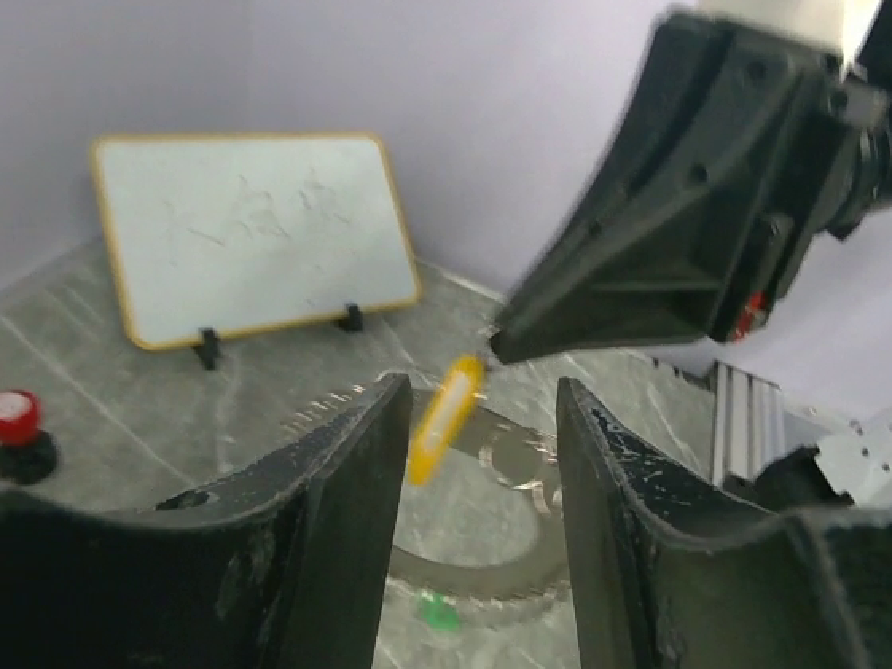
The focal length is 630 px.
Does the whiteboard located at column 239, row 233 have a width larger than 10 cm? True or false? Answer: true
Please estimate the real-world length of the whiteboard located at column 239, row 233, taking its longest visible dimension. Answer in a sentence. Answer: The length of the whiteboard located at column 239, row 233 is about 29.8 cm.
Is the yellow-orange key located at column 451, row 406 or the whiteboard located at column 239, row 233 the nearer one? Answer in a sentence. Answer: Of the two, the yellow-orange key located at column 451, row 406 and the whiteboard located at column 239, row 233, the one nearest the camera is the yellow-orange key.
